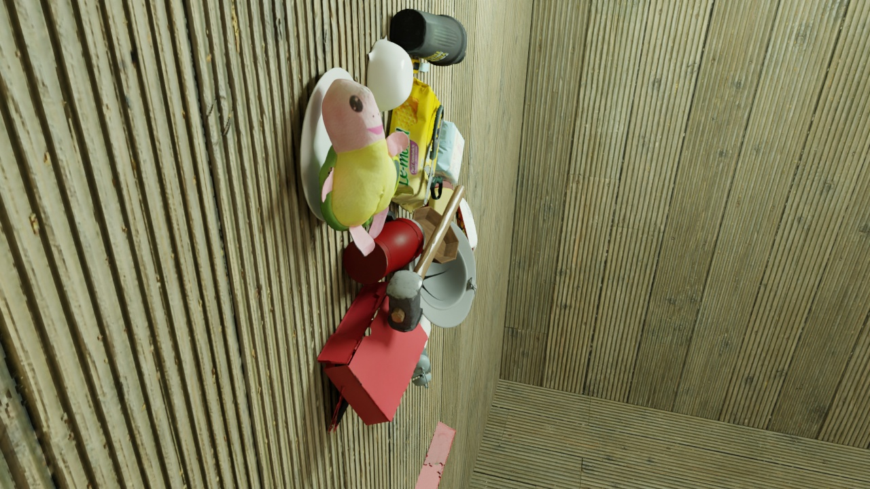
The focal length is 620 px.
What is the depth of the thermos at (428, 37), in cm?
113.5
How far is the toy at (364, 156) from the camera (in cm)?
82.8
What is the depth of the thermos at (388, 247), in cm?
106.6
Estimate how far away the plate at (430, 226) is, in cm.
126.5
